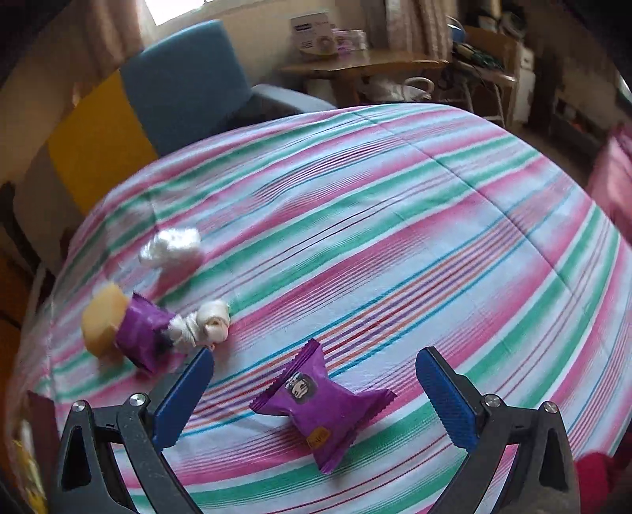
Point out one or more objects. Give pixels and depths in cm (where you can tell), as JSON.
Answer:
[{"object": "wooden side table", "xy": [363, 67]}, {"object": "purple snack packet", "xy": [322, 411], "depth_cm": 10.4}]

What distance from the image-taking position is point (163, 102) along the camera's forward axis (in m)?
0.503

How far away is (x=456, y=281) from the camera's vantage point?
15.8cm

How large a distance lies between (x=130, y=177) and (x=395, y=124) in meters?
0.420

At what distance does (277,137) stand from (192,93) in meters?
0.537

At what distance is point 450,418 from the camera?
6.9 centimetres

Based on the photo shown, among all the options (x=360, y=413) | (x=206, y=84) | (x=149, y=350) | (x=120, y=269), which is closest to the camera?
(x=360, y=413)

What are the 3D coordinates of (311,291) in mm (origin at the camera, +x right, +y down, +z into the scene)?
(-2, 11, 180)

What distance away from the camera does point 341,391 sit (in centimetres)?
10.8

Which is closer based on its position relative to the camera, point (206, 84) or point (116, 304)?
point (116, 304)

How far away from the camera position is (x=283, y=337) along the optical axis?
165 mm

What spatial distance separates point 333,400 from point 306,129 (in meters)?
0.349

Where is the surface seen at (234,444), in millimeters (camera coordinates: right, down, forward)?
(-53, 113, 128)

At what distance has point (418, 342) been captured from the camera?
0.143m

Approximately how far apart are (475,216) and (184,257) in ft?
0.902

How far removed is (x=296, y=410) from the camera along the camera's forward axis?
0.107 m

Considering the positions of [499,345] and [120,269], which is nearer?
[499,345]

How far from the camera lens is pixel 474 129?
0.865 feet
